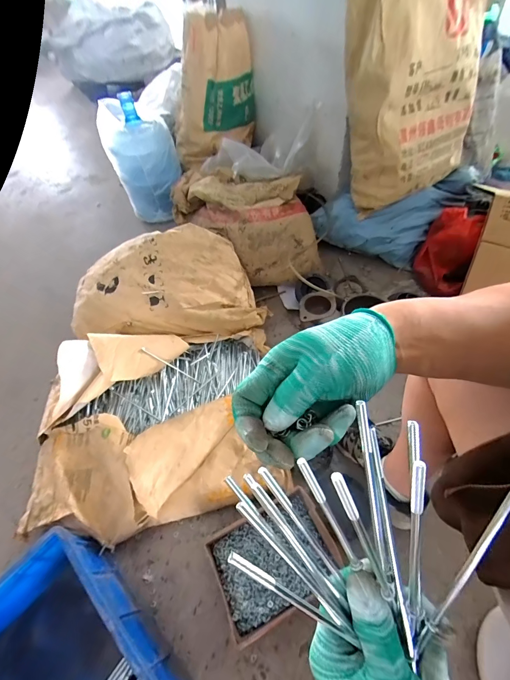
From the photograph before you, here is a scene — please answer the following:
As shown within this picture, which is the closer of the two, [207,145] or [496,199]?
[496,199]

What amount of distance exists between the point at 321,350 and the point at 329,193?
123.5 cm

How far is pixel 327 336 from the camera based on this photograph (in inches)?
9.16

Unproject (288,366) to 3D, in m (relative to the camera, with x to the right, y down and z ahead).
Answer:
(0.026, 0.021, 0.239)

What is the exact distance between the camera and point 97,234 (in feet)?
5.905

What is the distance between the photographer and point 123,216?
5.824 ft

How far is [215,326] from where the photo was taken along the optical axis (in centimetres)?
91.4

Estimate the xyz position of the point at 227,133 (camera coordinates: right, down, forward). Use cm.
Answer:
(-12.1, -89.5, 132.5)

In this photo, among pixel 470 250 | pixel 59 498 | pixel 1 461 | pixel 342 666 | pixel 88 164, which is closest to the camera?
pixel 342 666

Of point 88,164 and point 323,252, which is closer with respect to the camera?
point 323,252

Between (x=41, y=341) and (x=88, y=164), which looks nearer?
(x=41, y=341)

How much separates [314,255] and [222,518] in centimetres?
87.8

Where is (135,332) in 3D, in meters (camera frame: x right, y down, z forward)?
(-0.345, -0.023, 0.881)

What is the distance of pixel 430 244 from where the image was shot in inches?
40.85

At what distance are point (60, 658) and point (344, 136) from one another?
4.993 feet

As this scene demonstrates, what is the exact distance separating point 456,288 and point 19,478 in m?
1.374

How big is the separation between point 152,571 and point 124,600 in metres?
0.065

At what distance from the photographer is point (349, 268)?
114.8 centimetres

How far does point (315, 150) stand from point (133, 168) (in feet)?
2.416

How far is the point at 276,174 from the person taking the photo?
3.628 ft

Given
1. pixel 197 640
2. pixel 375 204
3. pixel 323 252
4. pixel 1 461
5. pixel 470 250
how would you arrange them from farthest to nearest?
pixel 323 252, pixel 375 204, pixel 470 250, pixel 1 461, pixel 197 640

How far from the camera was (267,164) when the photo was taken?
3.523 feet

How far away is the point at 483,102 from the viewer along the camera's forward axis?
1.150 metres
